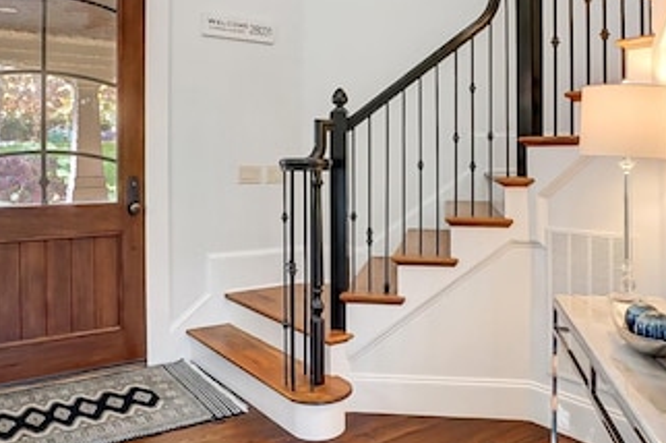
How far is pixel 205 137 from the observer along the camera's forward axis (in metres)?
3.78

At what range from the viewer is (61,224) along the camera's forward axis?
3410mm

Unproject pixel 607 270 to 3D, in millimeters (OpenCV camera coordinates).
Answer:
(1145, 195, 2487)

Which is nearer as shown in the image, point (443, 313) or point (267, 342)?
point (443, 313)

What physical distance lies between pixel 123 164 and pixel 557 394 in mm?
2555

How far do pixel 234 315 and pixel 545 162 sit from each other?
6.92 feet

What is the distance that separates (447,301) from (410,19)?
197cm

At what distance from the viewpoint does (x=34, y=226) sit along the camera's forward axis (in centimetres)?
336

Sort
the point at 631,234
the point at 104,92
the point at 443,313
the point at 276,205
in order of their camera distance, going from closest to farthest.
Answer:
the point at 631,234
the point at 443,313
the point at 104,92
the point at 276,205

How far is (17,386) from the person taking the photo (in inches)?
134

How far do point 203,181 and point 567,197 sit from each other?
7.15 ft

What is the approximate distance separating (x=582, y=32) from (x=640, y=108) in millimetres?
1809

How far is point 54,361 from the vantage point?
350 cm

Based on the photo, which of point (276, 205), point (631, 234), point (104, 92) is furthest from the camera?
point (276, 205)

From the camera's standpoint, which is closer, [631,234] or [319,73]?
[631,234]

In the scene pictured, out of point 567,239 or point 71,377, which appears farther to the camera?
point 71,377

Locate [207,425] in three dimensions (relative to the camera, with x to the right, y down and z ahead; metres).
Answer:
(-0.56, 0.91, 2.95)

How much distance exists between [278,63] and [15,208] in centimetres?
176

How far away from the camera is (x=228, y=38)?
3.78m

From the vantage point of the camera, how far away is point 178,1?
11.8 ft

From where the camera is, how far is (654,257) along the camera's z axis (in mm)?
2301

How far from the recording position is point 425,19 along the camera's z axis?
151 inches

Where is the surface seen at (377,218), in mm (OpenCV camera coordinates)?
(308, -36, 4063)
